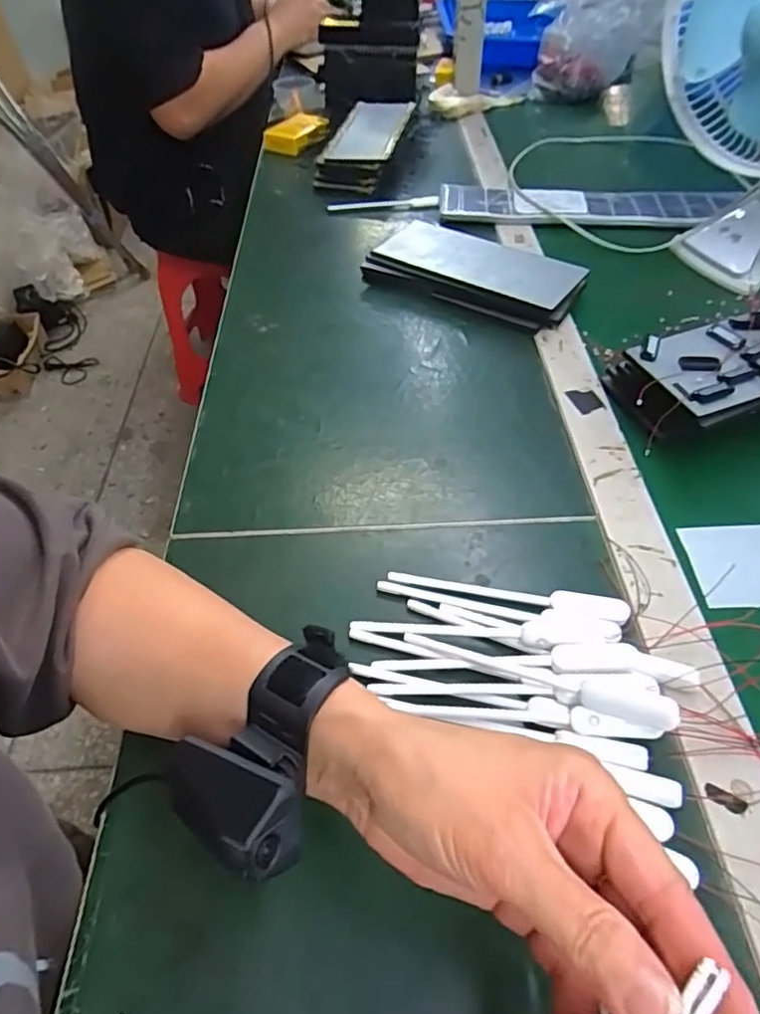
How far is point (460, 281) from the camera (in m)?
0.591
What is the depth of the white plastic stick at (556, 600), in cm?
37.5
